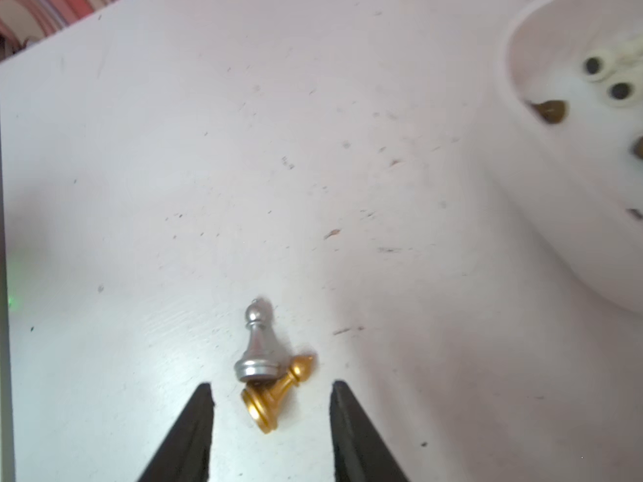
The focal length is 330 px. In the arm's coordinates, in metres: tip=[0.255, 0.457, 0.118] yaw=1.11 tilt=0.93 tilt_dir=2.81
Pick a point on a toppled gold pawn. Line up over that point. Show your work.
Toppled gold pawn: at (276, 394)
Where the gripper would land: (305, 391)
Offset right in the picture ~ -0.016 m
Offset up in the picture ~ -0.002 m
Picture right, in the arm's axes = (cos(yaw), sin(yaw)) = (cos(1.11), sin(1.11)) = (0.445, 0.896)
Picture up, in the arm's axes = (-sin(yaw), cos(yaw)) = (-0.896, 0.445)
Move = offset right * picture right + offset up * picture up = -0.016 * (0.445, 0.896) + (-0.002) * (-0.896, 0.445) = (-0.005, -0.015) m
New position = tip + move = (0.255, 0.457) + (-0.005, -0.015) = (0.250, 0.442) m
Distance to move = sqrt((-0.005)**2 + (-0.015)**2) = 0.016 m
Lined up before moving (within 0.02 m)? 0.016 < 0.02, so yes
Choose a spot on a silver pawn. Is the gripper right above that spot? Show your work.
Silver pawn: at (259, 346)
Where the gripper would land: (305, 391)
Offset right in the picture ~ -0.026 m
Offset up in the picture ~ 0.022 m
Picture right, in the arm's axes = (cos(yaw), sin(yaw)) = (cos(1.11), sin(1.11)) = (0.445, 0.896)
Picture up, in the arm's axes = (-sin(yaw), cos(yaw)) = (-0.896, 0.445)
Move = offset right * picture right + offset up * picture up = -0.026 * (0.445, 0.896) + 0.022 * (-0.896, 0.445) = (-0.031, -0.014) m
New position = tip + move = (0.255, 0.457) + (-0.031, -0.014) = (0.224, 0.443) m
Distance to move = sqrt((-0.031)**2 + (-0.014)**2) = 0.034 m
Lined up (within 0.02 m)? 0.034 >= 0.02, so no
